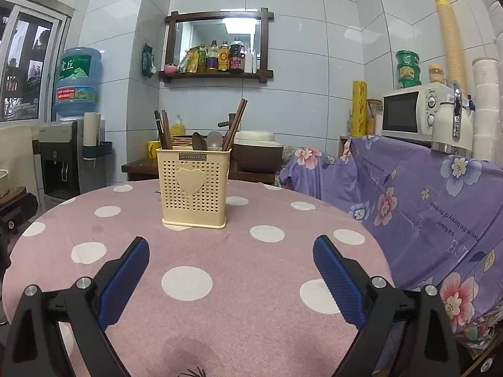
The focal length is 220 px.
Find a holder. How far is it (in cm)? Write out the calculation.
Location: (193, 187)
Opposite edges: (160, 184), (226, 189)
Apparent span = √((226 - 160)² + (189 - 184)²) = 66 px
Actual span ≈ 13.3 cm
Distance from the camera = focal length · actual span / apparent span = 220 · 13.3 / 66 = 44.3 cm
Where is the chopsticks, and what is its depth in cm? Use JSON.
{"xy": [235, 124], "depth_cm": 43.2}
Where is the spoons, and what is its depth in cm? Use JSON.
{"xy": [216, 140], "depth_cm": 44.4}
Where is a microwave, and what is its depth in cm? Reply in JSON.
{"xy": [409, 113], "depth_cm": 67.6}
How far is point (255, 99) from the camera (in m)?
1.348
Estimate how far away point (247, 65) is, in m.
1.225
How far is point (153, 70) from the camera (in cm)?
112.7
